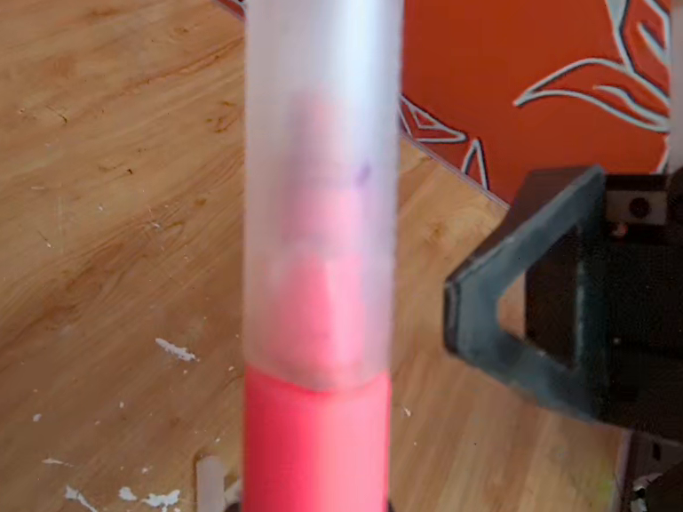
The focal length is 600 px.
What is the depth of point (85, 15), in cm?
63.4
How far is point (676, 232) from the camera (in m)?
0.156
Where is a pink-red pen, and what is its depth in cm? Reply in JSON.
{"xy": [323, 9], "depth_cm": 5.1}
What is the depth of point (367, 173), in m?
0.053
